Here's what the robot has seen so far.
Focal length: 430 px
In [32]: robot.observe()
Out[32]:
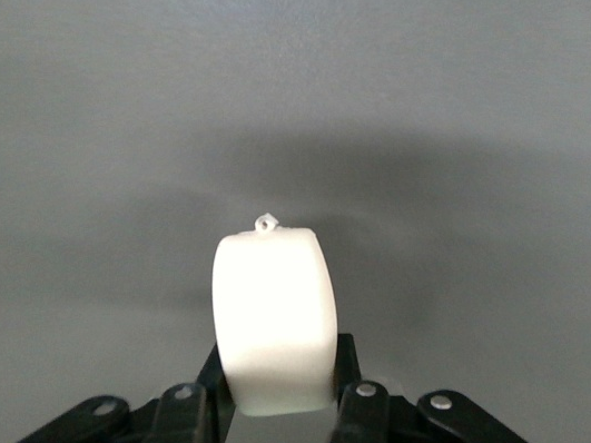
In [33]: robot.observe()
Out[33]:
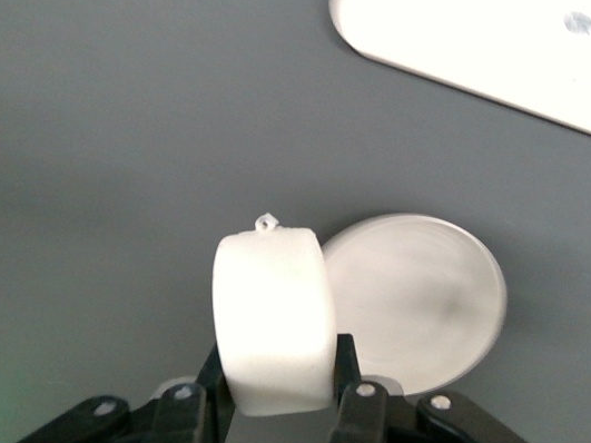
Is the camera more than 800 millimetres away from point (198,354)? No.
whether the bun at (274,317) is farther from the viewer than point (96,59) No.
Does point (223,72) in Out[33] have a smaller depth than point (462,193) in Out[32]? No.
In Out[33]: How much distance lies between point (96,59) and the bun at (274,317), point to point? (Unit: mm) 324
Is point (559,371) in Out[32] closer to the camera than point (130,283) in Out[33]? Yes.
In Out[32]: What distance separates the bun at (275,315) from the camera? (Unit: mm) 125
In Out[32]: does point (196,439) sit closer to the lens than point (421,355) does Yes.
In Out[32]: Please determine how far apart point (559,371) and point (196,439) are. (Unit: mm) 218
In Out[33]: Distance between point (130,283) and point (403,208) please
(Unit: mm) 276
